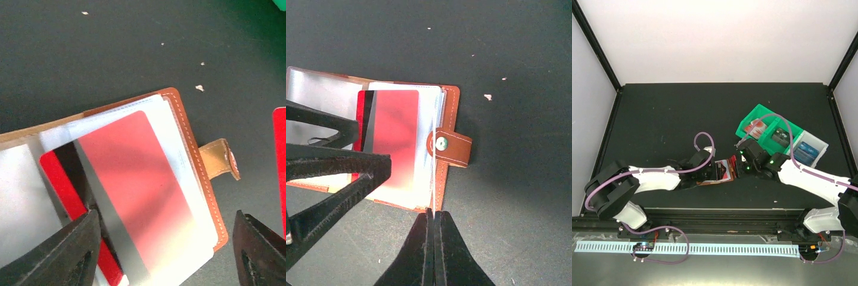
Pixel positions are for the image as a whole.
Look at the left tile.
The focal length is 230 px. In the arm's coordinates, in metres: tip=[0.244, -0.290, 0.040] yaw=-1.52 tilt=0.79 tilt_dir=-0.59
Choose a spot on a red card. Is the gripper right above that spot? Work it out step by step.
Red card: pixel (132, 185)
Spot straight below the gripper: (145, 219)
Offset right in the picture: about -0.008 m
Offset up in the picture: about 0.016 m
Picture right, in the arm's axes = (cos(yaw), sin(yaw)) = (cos(-1.52), sin(-1.52)) = (0.051, -0.999)
Picture up, in the arm's axes = (-sin(yaw), cos(yaw)) = (0.999, 0.051)
Move = offset right * picture right + offset up * picture up = -0.008 * (0.051, -0.999) + 0.016 * (0.999, 0.051) = (0.016, 0.009) m
Target = tip + move = (0.244, -0.290) + (0.016, 0.009) = (0.260, -0.281) m
Distance to move = sqrt(0.016^2 + 0.009^2) = 0.018 m
Lined up (within 0.02 m)? 0.018 < 0.02, so yes
